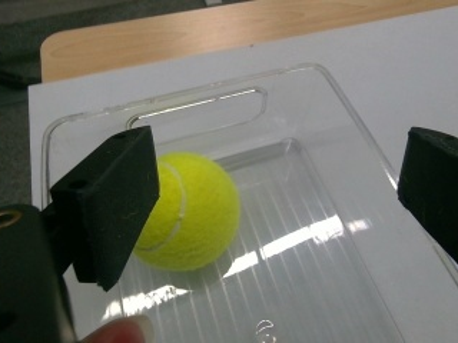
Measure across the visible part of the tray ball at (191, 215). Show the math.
Physical size ~ 6.2 cm
Edge pixels: (177, 271), (207, 157)
Apparent size = sqrt((207 - 177)**2 + (271 - 157)**2) = 118 px
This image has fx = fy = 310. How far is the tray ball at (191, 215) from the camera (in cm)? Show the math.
Depth = focal length * physical size / apparent size = 310 * 6.2 / 118 = 16.3 cm
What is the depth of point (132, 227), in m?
0.085
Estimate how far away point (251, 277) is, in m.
0.189
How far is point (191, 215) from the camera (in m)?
0.152
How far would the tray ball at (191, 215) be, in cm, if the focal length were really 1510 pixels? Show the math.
Depth = focal length * physical size / apparent size = 1510 * 6.2 / 118 = 79.3 cm
